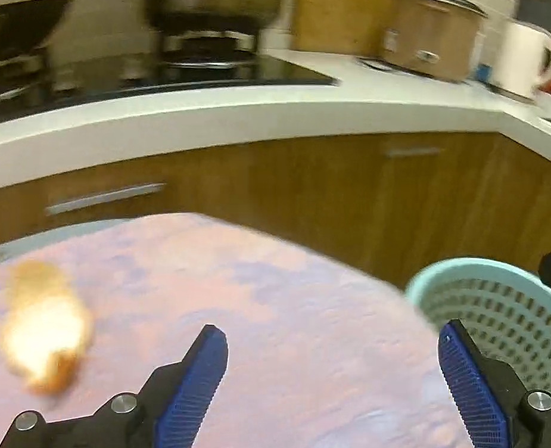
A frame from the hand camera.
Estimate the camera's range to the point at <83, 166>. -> 0.373 m.
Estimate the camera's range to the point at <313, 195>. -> 0.566 m.
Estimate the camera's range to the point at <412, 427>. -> 0.212 m.
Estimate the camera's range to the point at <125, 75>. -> 0.459 m.
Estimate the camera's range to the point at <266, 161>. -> 0.495 m.
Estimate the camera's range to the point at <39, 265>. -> 0.241 m.
